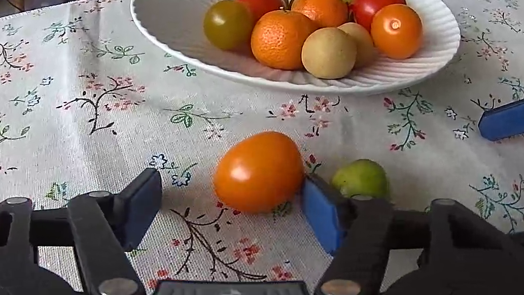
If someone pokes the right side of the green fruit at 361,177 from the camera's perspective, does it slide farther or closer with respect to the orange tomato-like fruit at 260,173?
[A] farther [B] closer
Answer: [B] closer
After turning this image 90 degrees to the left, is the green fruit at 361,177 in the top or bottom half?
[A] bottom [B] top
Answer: [B] top
